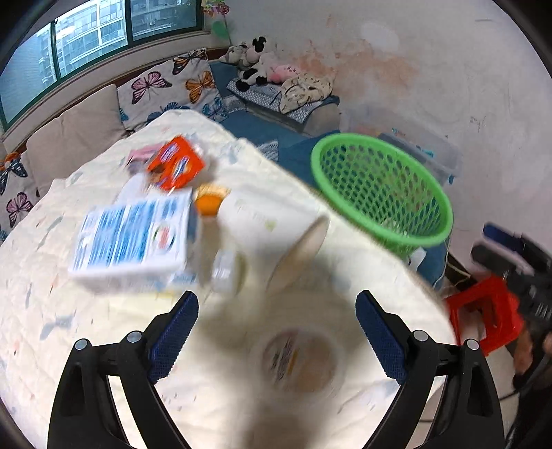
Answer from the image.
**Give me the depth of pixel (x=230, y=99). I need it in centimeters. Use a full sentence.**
From where the picture was taken, pixel (x=230, y=99) is about 111.2 centimeters away.

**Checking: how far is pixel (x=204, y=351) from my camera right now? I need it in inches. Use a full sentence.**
Looking through the camera, pixel (x=204, y=351) is about 6.0 inches away.

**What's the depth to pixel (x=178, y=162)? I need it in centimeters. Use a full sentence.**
Along the camera's viewing axis, pixel (x=178, y=162) is 23.8 centimeters out.

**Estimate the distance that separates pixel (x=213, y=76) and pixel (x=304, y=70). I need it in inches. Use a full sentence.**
The real-world distance between pixel (x=213, y=76) and pixel (x=304, y=70) is approximately 21.0 inches.

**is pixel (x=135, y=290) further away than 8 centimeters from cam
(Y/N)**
Y

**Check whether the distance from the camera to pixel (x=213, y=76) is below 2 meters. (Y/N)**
Y

